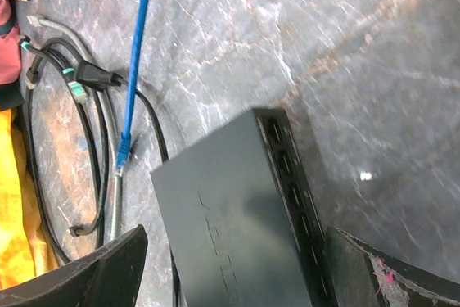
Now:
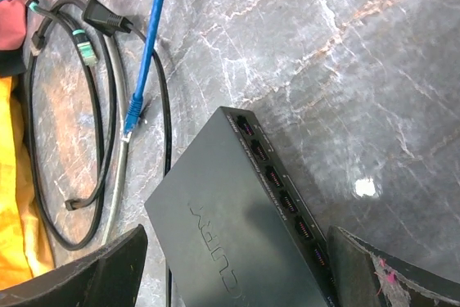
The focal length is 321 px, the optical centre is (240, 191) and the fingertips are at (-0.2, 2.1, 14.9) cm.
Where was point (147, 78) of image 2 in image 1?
[132, 117]
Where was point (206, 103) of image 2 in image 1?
[187, 143]
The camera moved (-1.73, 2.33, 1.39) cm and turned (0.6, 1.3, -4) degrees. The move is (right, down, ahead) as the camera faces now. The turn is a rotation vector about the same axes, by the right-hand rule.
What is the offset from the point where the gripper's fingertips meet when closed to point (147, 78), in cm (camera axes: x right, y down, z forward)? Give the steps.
Same point in image 1: (132, 117)
Lens distortion: small
With the camera's turn undone = (132, 117) rotated by (-0.6, -1.3, 4) degrees = (129, 112)
Shift in y = 112 − 78 = 34 px
Pixels from centre = 112 − 191 = -79 px
Depth = (focal length × move down − pixels from centre × move ahead) ÷ shift = (321 × 2.33 − (-79) × 1.39) ÷ 34 = (747.93 − (-109.81)) ÷ 34 = 857.74 ÷ 34 = 25.2 cm
Right of the camera ≈ -7.4 cm
Down from the camera ≈ -9.0 cm
From the fingertips = (right, down, depth) − fingertips = (-7.4, -9.0, 25.2) − (-0.2, 2.1, 14.9) = (-7.2, -11.1, 10.3) cm
Between the fingers? no
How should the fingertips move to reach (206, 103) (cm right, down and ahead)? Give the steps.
Same point in image 1: (187, 143)
Lens distortion: small
With the camera's turn undone = (187, 143) rotated by (-0.6, -1.3, 4) degrees = (183, 142)
Shift in y = 142 − 103 = 39 px
Pixels from centre = 142 − 191 = -49 px
Depth = (focal length × move down − pixels from centre × move ahead) ÷ shift = (321 × 2.33 − (-49) × 1.39) ÷ 39 = (747.93 − (-68.11)) ÷ 39 = 816.04 ÷ 39 = 20.9 cm
Right of the camera = (x − centre x) × depth ÷ focal length = (206 − 240) × 20.9 ÷ 321 = -2.2 cm
Down from the camera = (y − centre y) × depth ÷ focal length = (103 − 191) × 20.9 ÷ 321 = -5.7 cm
From the fingertips = (right, down, depth) − fingertips = (-2.2, -5.7, 20.9) − (-0.2, 2.1, 14.9) = (-2.0, -7.8, 6.0) cm
Between the fingers? no
